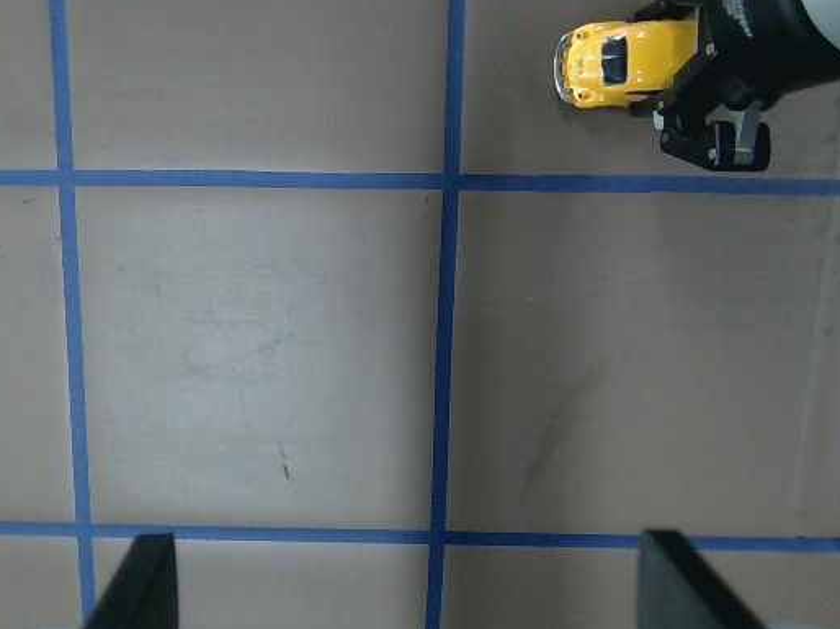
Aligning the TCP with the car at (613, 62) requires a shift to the right.
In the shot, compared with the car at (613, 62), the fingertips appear lower.
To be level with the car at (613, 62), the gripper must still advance 24.8 cm.
